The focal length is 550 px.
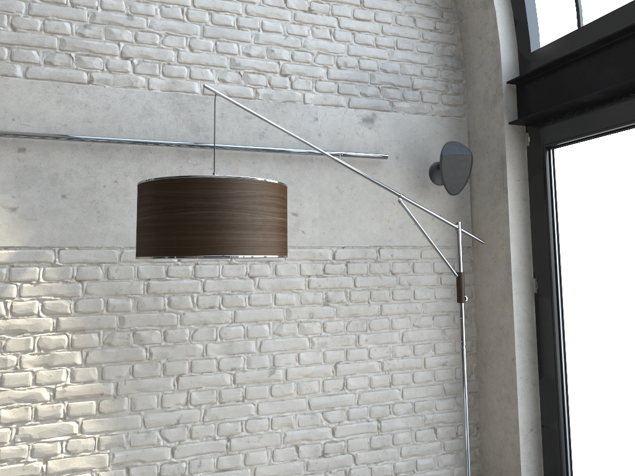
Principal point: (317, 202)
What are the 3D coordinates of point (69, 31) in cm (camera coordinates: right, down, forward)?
(-120, -83, 265)

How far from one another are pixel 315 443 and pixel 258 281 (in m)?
0.90

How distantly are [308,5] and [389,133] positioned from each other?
0.85 m

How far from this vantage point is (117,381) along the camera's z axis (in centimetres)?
256

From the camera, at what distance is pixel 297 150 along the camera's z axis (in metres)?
2.92

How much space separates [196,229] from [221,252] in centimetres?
11

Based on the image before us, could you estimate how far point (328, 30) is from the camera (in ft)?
10.3

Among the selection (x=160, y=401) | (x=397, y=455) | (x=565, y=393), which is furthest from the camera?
(x=397, y=455)

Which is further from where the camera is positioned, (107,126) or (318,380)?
(318,380)

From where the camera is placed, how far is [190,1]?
9.41 ft

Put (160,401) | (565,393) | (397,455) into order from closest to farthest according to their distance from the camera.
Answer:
(160,401), (565,393), (397,455)

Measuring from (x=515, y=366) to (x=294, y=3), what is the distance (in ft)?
7.60

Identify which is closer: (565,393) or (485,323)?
(565,393)

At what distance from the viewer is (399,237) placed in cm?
314

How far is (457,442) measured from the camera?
3.13 meters

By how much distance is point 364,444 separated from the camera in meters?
2.94

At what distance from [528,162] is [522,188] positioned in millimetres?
150

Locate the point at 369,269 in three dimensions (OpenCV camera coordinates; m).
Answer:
(0.29, 0.38, 3.06)

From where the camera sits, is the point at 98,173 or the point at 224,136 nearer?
the point at 98,173

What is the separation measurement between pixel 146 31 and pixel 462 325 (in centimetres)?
218

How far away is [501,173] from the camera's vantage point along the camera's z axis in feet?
10.1

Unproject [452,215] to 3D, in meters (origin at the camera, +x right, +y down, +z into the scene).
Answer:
(0.81, 0.08, 3.27)

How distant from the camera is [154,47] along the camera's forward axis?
110 inches
